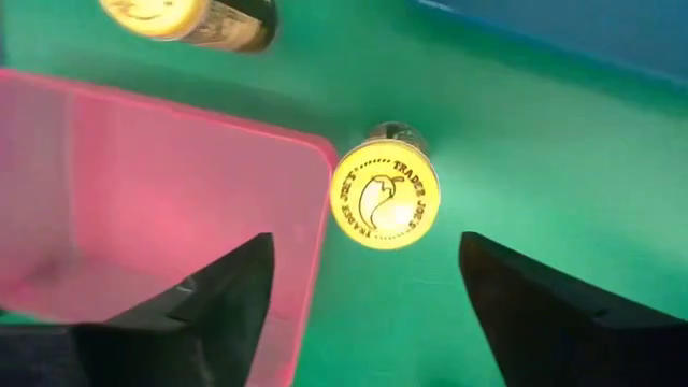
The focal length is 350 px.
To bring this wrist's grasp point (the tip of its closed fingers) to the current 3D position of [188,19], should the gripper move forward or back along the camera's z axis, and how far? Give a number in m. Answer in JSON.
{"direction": "forward", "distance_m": 0.046}

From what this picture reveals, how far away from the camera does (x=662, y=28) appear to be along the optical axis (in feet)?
0.68

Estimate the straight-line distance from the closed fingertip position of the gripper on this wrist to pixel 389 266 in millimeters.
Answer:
182

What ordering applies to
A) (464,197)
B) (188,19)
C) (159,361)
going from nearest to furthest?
(159,361), (188,19), (464,197)

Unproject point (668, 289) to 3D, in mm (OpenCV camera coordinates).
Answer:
(234, 71, 250)

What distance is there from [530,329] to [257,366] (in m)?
0.24

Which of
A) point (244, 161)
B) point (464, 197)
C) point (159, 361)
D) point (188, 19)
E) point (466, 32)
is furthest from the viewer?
point (244, 161)

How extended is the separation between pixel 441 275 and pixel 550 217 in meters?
0.09

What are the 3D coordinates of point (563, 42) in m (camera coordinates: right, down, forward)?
(0.139, -0.093, 0.218)

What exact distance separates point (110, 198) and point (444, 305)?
30.6cm

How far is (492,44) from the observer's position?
8.91 inches

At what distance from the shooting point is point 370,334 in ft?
1.00

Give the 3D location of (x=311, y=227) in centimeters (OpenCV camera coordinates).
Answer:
(-2.5, 2.9, 28.4)

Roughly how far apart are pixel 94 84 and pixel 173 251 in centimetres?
15.4

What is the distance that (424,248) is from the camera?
0.28m

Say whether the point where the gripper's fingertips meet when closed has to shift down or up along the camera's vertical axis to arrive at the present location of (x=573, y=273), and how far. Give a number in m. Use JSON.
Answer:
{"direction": "down", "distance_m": 0.043}

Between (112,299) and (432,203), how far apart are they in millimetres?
305

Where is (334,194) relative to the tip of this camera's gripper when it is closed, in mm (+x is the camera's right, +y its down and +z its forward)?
(-14, -17, 49)

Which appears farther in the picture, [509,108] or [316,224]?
[316,224]

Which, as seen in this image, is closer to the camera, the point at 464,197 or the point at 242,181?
the point at 464,197

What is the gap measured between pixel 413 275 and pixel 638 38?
21.4cm

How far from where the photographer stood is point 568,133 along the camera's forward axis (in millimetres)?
233

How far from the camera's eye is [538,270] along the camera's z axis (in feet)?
0.26

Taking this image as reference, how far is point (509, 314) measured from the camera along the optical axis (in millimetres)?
83

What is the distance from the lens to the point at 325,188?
27.3cm

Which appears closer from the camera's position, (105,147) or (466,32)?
(466,32)

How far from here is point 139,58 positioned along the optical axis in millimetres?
273
